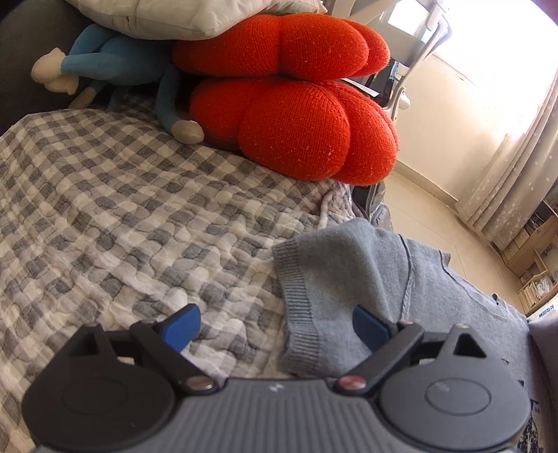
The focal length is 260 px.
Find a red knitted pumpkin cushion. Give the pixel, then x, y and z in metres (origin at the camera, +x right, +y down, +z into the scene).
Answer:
(296, 115), at (0.025, -0.150, 0.274)

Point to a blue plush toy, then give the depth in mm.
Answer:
(104, 66), 246 mm

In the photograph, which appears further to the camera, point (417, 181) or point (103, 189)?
point (417, 181)

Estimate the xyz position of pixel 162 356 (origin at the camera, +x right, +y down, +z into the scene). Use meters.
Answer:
(-0.033, 0.033, 0.067)

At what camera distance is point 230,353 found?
0.500ft

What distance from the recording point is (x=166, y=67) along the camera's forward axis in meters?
0.341

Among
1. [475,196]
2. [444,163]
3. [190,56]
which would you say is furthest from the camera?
[444,163]

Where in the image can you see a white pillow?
[167, 17]

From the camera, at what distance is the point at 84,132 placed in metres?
0.248

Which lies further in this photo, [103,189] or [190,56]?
[190,56]

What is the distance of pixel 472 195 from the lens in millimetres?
1634

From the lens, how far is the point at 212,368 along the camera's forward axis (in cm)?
14.1

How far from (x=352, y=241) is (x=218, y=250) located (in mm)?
112

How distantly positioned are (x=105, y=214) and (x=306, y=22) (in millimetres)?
329

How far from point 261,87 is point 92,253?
0.273 meters

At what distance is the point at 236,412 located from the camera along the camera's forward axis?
0.047 meters

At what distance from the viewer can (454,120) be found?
1.534 metres

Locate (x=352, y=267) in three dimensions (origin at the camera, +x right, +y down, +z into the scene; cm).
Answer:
(6.3, 1.8, 20.6)

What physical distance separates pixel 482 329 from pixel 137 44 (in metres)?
0.627

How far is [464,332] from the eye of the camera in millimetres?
71

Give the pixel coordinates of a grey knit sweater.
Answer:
(348, 278)
